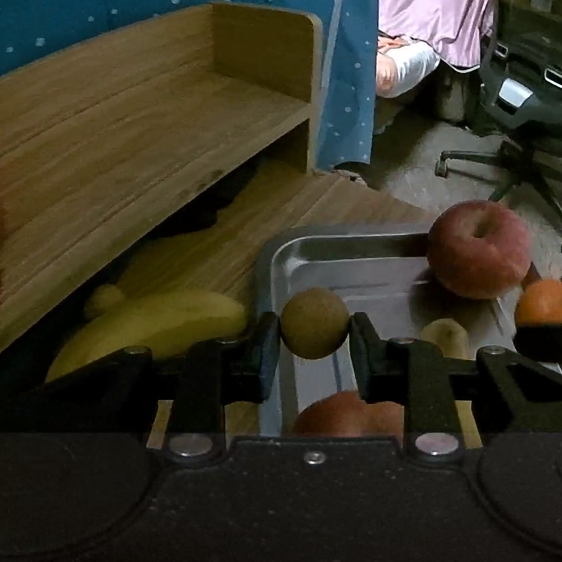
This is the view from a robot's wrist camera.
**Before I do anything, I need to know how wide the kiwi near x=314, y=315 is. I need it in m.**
Something like 0.02 m.

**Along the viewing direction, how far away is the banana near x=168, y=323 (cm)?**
About 21 cm.

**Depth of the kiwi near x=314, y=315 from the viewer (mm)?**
That's 140 mm.

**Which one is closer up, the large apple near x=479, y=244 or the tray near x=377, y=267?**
The closer one is the large apple.

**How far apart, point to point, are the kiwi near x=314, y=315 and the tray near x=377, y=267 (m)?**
The distance is about 0.15 m.

